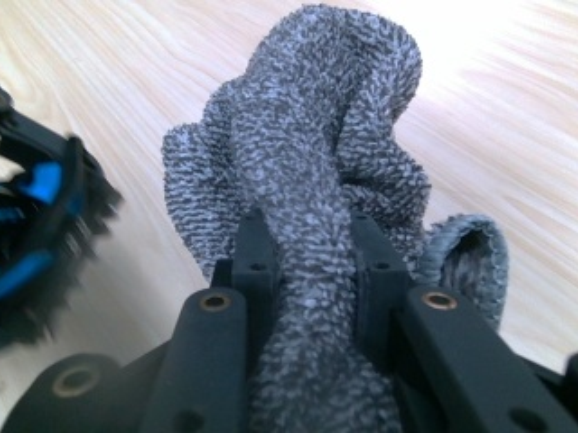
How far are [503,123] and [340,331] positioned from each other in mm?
224

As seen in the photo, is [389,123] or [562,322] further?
[562,322]

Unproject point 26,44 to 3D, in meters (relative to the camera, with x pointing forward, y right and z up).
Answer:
(0.348, -0.244, 0.160)

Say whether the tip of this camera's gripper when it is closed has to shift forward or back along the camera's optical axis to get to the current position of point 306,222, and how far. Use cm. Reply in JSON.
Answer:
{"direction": "back", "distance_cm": 2.3}

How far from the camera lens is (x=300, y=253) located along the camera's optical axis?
0.085 metres

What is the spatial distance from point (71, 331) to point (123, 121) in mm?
153

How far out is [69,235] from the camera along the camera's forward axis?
125 millimetres

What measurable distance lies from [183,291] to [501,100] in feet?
0.751

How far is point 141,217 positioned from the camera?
242 millimetres

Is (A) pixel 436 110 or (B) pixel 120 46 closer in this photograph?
(A) pixel 436 110

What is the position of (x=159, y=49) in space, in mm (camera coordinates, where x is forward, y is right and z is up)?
(320, -108, 139)

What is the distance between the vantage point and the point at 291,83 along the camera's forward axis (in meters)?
0.110

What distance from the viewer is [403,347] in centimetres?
7.1

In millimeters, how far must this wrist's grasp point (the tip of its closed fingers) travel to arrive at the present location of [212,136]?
43

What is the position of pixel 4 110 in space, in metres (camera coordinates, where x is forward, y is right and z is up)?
(0.139, -0.105, 0.039)

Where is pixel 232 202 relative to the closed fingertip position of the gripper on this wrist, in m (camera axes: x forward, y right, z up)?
(0.003, -0.020, 0.010)

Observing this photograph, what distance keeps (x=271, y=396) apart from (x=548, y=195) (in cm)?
21.5

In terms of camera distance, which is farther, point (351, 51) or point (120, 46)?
point (120, 46)

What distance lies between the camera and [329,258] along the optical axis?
84 millimetres

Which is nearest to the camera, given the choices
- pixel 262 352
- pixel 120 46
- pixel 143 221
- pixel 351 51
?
pixel 262 352

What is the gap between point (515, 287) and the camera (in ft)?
0.656

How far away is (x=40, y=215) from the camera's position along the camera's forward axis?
0.129m

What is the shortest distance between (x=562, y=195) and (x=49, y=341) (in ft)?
0.961

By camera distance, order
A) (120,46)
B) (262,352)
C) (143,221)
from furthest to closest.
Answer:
(120,46) > (143,221) > (262,352)

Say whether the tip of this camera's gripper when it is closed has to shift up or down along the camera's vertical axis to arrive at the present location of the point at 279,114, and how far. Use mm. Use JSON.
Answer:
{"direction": "up", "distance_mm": 34}

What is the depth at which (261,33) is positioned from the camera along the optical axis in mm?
314

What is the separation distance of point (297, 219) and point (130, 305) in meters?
0.162
